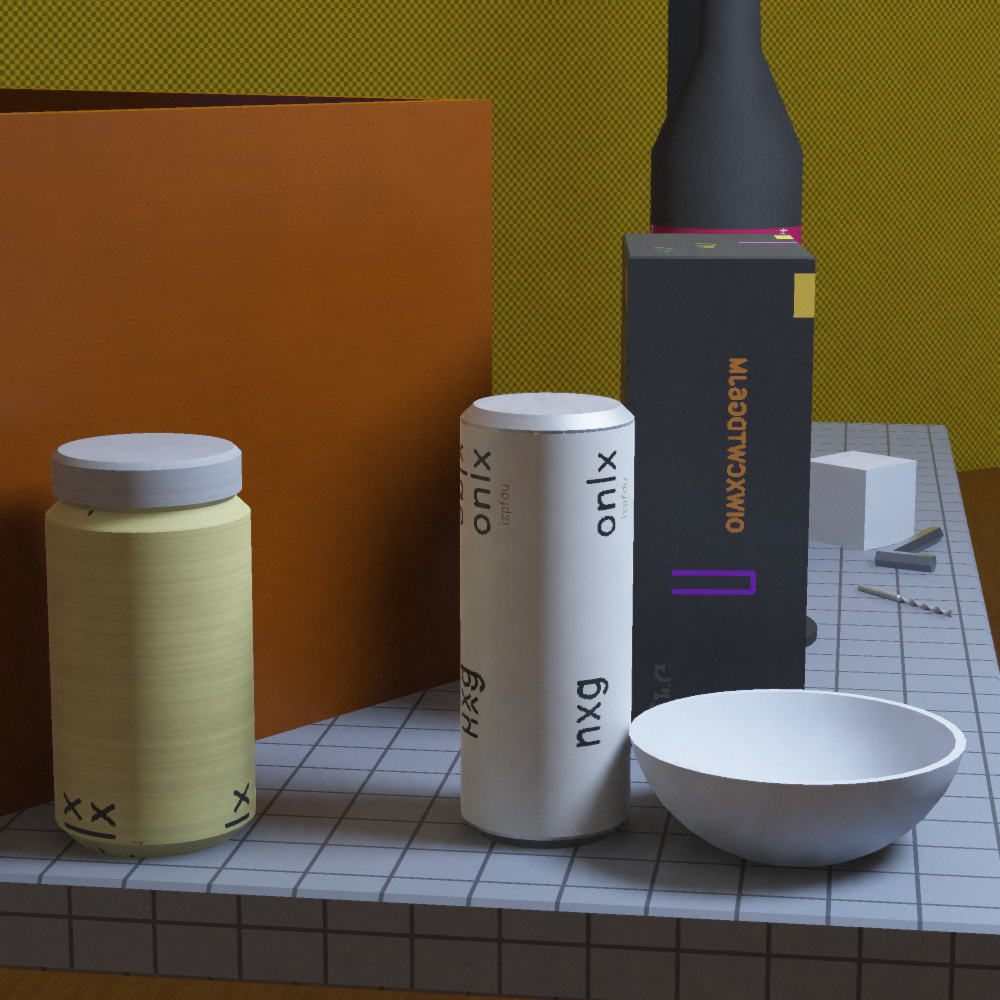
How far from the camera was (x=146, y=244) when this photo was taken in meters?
0.79

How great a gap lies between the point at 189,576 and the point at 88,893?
0.321 feet

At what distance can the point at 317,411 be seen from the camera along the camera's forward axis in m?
0.86

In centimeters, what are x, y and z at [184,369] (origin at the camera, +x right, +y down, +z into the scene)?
(-10.5, -4.3, 80.7)

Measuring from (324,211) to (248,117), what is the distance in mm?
49

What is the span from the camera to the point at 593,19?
454.9 cm

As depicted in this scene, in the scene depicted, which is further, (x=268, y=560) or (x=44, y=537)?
(x=268, y=560)

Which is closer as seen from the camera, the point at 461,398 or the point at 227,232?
the point at 227,232

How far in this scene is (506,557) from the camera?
0.72 meters

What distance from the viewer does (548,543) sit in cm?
71.9

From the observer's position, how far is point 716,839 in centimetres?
72.1

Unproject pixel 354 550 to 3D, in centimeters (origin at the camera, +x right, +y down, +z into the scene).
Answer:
(-5.3, 1.8, 88.1)

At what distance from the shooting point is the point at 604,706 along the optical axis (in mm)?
736

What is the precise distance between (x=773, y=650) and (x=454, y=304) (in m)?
0.18

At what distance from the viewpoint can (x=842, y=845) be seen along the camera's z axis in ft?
2.33

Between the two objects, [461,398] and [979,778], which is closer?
[979,778]

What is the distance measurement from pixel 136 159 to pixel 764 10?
412.5 cm
